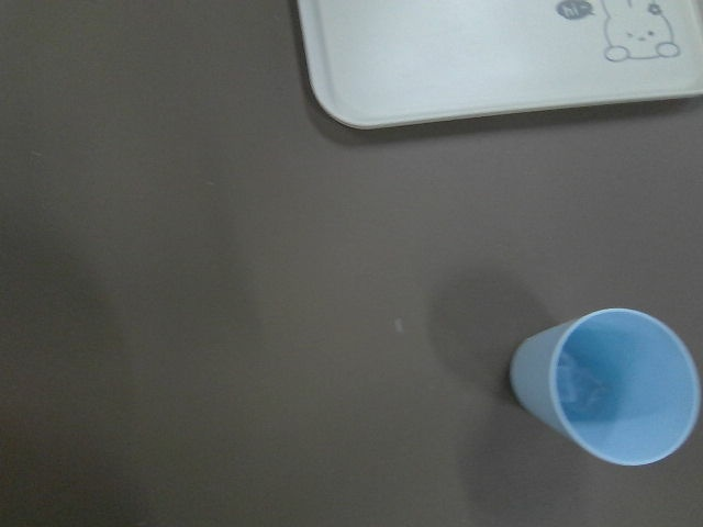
I need to know if point (67,428) is closer than 50 centimetres to the camera. (Y/N)

Y

Depth of point (113,43) from the viewer? Give it in centimetres.

34.6 centimetres

Can you tell how far point (423,112) is from the camera? Give it in centimetres.

35.3 centimetres

